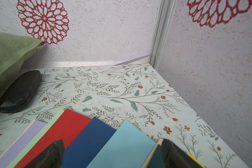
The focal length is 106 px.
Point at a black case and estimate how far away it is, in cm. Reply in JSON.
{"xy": [19, 92], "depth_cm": 25.8}
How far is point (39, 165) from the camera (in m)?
0.070
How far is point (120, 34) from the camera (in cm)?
46.0
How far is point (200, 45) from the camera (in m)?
0.312
